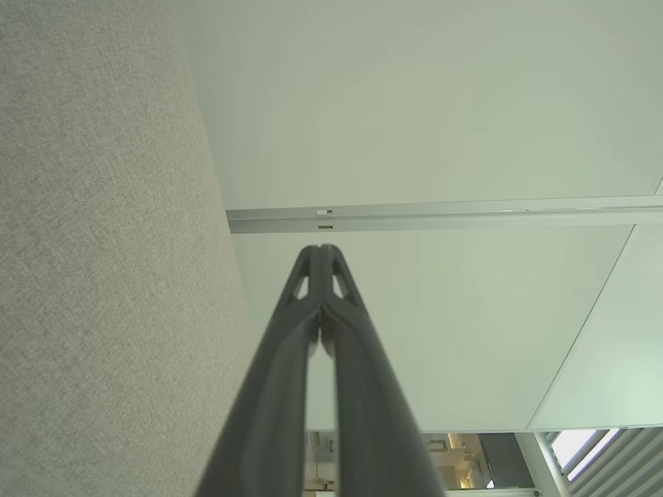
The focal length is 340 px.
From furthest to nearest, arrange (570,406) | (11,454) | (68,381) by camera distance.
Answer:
(570,406) > (68,381) > (11,454)

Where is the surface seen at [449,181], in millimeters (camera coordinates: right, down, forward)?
(250, -142, 714)

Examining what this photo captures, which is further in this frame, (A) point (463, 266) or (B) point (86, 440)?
(A) point (463, 266)

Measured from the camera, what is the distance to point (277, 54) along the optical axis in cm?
58.6

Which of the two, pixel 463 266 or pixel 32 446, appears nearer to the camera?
pixel 32 446

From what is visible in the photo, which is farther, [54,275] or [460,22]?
[460,22]

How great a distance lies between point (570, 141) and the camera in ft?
2.151

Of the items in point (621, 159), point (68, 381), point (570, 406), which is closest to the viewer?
point (68, 381)

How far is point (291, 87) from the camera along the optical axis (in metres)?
0.617

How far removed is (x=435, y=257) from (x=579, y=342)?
514 mm

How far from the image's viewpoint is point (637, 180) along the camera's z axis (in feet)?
2.313

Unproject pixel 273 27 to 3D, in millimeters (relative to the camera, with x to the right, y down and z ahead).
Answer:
(-99, -389, 561)

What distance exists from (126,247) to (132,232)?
14 mm

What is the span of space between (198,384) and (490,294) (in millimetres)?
775

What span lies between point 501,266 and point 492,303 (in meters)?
0.125

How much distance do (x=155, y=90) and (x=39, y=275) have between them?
17.5 cm

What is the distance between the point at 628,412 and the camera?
3.721 ft

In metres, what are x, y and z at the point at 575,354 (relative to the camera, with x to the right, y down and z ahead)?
(0.695, 0.301, 0.986)

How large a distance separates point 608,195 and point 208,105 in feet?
2.784

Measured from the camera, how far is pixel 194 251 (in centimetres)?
32.0

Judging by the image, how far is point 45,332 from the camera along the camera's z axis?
0.515 feet

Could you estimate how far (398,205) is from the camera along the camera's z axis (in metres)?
0.746

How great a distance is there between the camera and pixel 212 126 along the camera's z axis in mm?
660
